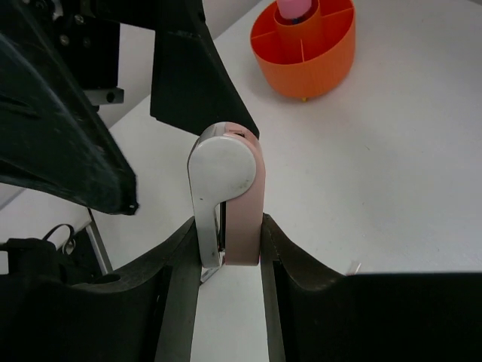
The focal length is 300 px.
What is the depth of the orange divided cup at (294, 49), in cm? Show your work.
True size ≈ 14.2 cm
Edge pixels: (253, 51), (354, 47)
Size in pixels = √((354 − 253)² + (51 − 47)²) = 101 px
Distance from the camera = focal length × true size / size in pixels = 300 × 14.2 / 101 = 42.2 cm
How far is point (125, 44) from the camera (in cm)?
56.7
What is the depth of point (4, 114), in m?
0.088
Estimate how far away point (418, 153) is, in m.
0.385
